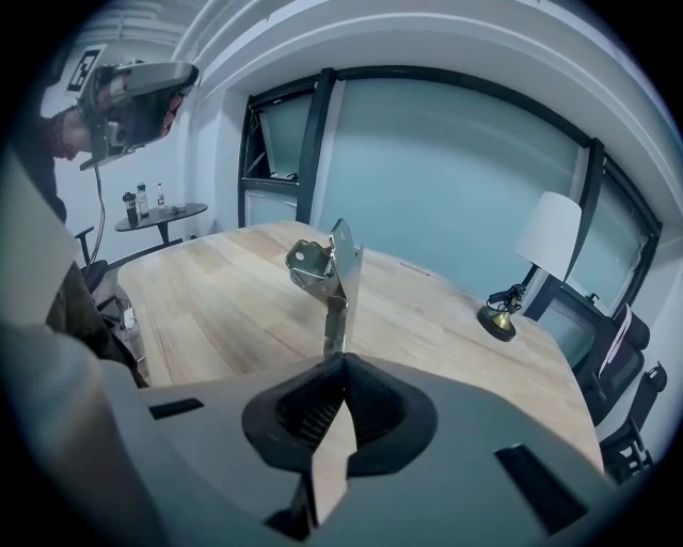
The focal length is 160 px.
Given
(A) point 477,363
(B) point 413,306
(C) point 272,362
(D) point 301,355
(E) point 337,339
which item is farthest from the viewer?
(B) point 413,306

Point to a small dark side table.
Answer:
(160,217)

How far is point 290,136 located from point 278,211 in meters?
0.69

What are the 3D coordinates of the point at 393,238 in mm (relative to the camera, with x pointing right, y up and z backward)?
(315, 226, -978)

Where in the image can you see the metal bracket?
(329,271)

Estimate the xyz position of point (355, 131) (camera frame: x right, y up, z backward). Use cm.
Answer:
(8.0, 89.9, -82.0)

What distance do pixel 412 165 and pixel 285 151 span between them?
119.7 centimetres

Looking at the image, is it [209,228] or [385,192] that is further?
[209,228]

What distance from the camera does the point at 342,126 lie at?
2.760 ft

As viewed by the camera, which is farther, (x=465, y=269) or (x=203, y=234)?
(x=203, y=234)

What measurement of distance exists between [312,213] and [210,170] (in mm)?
1066

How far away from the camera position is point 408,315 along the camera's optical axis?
0.34 metres

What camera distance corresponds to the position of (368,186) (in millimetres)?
928

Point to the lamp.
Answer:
[552,237]

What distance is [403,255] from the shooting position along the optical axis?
0.98 metres

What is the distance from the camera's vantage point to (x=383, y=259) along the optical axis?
61.4cm

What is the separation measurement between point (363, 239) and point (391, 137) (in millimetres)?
665

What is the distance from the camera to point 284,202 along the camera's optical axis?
4.090 feet

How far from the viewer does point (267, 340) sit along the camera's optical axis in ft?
0.74

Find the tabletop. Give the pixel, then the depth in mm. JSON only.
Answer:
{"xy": [212, 311], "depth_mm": 240}

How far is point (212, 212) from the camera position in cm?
124.7
